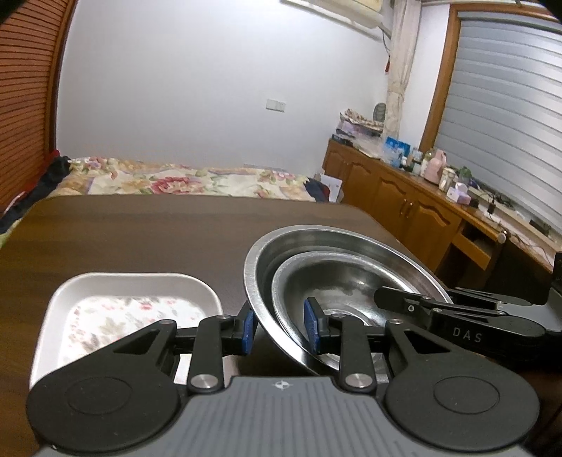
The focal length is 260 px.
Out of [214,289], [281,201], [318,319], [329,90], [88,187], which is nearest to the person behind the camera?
[318,319]

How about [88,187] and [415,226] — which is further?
[415,226]

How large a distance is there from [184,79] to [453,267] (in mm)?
2288

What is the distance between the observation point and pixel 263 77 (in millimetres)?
1829

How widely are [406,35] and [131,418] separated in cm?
261.4

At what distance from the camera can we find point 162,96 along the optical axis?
1.64 meters

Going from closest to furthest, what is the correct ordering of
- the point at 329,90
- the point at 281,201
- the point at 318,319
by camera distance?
the point at 318,319 < the point at 281,201 < the point at 329,90

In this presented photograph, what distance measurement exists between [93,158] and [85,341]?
137.9 centimetres

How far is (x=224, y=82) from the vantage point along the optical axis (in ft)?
5.76

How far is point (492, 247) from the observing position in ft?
3.40

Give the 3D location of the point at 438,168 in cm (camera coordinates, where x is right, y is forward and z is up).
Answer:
(103.1, 148.0, 50.2)

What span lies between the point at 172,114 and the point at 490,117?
2378 millimetres

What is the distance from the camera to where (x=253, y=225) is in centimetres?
40.6

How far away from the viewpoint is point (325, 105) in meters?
2.12

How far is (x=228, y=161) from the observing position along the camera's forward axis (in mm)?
2133

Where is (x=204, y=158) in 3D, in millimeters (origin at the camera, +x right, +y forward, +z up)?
(-670, 2042, 714)

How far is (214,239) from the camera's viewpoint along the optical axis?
13.64 inches

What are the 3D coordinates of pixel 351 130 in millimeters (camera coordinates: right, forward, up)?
(582, 2057, 977)

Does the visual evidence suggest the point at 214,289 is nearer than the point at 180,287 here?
No

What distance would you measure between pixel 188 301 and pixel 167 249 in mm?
106

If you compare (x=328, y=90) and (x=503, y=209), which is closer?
(x=503, y=209)

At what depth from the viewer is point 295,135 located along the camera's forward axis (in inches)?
86.65
